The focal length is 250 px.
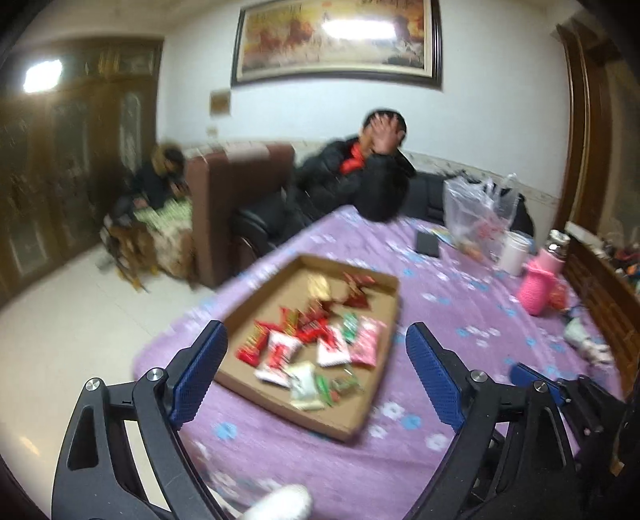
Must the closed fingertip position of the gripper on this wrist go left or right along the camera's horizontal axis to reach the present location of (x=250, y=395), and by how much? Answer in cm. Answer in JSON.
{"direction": "left", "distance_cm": 7.0}

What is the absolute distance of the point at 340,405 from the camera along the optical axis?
9.62 inches

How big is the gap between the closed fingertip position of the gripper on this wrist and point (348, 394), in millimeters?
179

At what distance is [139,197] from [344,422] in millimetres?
2505

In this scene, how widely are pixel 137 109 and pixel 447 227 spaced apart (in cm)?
343.6

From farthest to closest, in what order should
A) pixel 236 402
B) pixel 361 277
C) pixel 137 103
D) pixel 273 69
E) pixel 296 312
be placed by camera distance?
pixel 137 103 → pixel 273 69 → pixel 361 277 → pixel 296 312 → pixel 236 402

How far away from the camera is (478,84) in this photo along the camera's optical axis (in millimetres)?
1189

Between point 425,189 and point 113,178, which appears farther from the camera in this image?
point 113,178

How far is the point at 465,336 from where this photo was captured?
353mm

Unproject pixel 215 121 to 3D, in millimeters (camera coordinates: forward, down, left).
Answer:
(2145, -1492, 1079)

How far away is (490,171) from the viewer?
1.459 metres

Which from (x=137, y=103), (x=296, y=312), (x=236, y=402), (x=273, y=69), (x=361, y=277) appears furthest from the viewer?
(x=137, y=103)

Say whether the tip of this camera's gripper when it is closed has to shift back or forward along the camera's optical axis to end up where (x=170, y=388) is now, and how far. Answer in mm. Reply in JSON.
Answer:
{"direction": "back", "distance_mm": 67}

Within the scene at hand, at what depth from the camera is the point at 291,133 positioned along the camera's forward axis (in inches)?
76.62

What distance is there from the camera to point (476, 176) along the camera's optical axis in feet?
4.960

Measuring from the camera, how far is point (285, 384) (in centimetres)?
25.5

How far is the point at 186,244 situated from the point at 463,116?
2.190 m

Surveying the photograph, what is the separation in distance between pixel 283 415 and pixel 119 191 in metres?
3.267

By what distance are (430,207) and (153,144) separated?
3285 mm

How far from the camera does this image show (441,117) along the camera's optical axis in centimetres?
144.5

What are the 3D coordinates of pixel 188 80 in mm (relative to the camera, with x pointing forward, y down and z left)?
(2007, -2130, 1509)

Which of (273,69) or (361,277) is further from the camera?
(273,69)

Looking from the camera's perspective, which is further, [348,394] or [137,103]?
[137,103]

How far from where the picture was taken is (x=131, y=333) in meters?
1.155

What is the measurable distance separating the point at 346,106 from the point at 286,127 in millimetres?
564

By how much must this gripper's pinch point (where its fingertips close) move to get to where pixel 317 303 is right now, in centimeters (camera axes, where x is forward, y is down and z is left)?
(22.4, 2.6, 0.0)

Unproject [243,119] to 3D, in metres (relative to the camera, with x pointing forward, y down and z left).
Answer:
(2.035, -1.390, 0.723)
